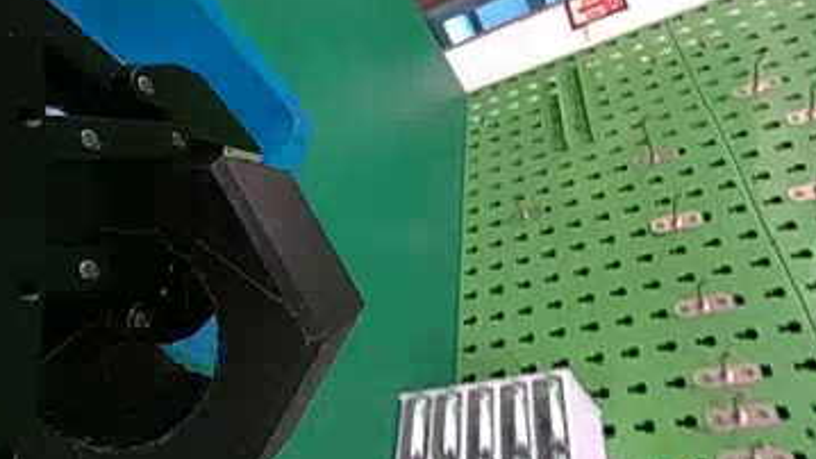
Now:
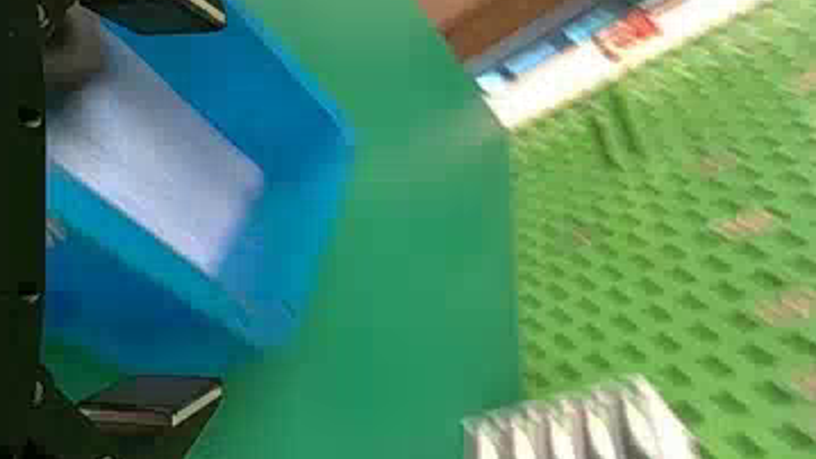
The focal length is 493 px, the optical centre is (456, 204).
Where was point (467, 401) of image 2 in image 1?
[403, 375]
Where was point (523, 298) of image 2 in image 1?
[466, 272]
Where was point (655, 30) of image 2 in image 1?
[621, 5]
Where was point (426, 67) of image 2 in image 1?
[383, 23]
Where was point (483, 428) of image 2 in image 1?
[419, 405]
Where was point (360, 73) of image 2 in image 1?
[314, 36]
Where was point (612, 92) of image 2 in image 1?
[570, 64]
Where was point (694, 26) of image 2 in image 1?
[656, 7]
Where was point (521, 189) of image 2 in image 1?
[473, 156]
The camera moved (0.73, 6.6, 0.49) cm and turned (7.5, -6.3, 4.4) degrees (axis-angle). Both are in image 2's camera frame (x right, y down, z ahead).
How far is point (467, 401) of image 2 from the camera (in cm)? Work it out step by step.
Match in image 1: (403, 375)
Lens distortion: small
With the camera's turn undone = (403, 375) rotated by (-7.5, 6.3, -4.4) degrees = (472, 452)
Shift in y = 452 − 401 = 51 px
Pixels from centre = 452 − 204 = 248 px
Depth = (focal length × move down − pixels from centre × move ahead) ÷ shift = (493 × 6.6 − 248 × 0.49) ÷ 51 = (3253.8 − 121.52) ÷ 51 = 3132.28 ÷ 51 = 61.4 cm
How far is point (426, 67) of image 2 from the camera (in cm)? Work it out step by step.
Match in image 1: (383, 23)
Lens distortion: small
With the camera's turn undone = (383, 23) rotated by (-7.5, 6.3, -4.4) degrees = (429, 99)
Shift in y = 99 − 67 = 32 px
Pixels from centre = 99 − 204 = -105 px
Depth = (focal length × move down − pixels from centre × move ahead) ÷ shift = (493 × 6.6 − (-105) × 0.49) ÷ 32 = (3253.8 − (-51.45)) ÷ 32 = 3305.25 ÷ 32 = 103.3 cm
